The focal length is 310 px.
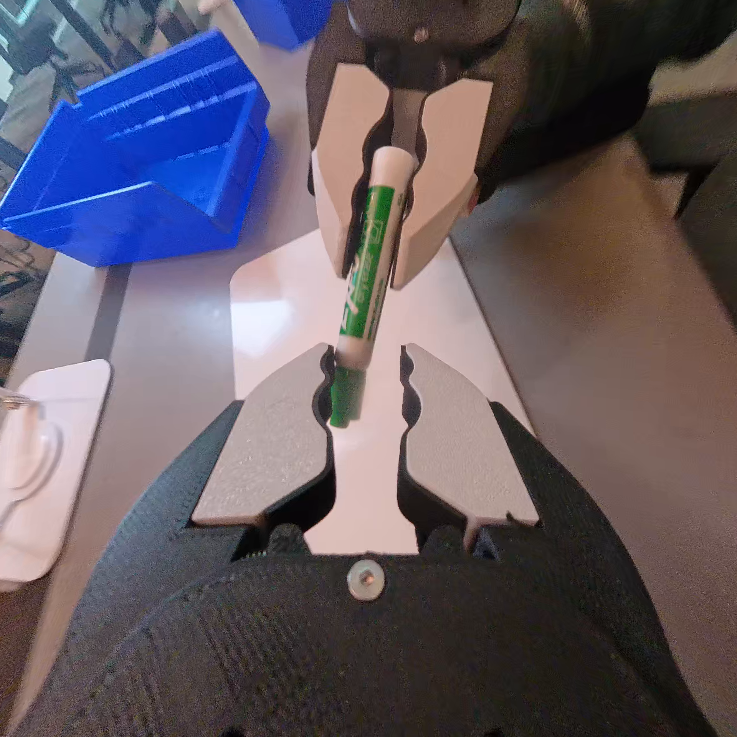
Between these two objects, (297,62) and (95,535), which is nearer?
(95,535)

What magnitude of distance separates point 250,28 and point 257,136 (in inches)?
16.35

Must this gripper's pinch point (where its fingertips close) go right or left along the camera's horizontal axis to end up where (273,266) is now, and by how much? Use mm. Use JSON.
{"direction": "left", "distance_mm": 103}

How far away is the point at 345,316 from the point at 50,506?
40.1 cm

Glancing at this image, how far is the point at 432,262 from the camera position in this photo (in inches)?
10.71

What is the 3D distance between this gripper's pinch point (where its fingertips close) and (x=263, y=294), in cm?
22.3

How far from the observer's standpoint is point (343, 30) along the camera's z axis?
0.458 feet

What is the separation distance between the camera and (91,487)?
31.4 centimetres

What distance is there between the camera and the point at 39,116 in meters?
3.125

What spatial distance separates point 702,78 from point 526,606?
73.4cm

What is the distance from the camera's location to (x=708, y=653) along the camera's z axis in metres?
0.150

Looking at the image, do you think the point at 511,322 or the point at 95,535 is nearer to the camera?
the point at 511,322

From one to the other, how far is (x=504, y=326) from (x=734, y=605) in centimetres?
18.7

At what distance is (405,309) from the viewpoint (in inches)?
10.45

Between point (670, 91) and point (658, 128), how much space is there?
0.480ft

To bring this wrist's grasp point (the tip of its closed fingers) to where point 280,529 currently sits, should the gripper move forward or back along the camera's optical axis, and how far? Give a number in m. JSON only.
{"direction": "back", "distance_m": 0.085}

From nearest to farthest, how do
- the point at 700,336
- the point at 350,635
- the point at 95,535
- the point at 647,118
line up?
1. the point at 350,635
2. the point at 700,336
3. the point at 95,535
4. the point at 647,118

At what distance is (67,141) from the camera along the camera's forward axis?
0.426 metres

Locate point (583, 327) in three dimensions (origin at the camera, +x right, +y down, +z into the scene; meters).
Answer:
(0.151, -0.029, 0.217)

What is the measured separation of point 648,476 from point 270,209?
422mm

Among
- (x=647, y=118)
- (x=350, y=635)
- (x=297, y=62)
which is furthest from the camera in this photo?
(x=297, y=62)

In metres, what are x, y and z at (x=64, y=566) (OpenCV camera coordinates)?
(-0.286, 0.186, 0.291)

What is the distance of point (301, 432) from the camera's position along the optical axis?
8.3 centimetres

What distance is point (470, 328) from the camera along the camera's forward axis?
0.242 m

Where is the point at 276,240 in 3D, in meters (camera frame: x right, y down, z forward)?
(-0.103, -0.143, 0.347)

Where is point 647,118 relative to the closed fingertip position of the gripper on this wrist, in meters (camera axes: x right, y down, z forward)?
(0.287, -0.247, 0.173)

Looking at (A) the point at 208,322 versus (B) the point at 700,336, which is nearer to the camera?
(B) the point at 700,336
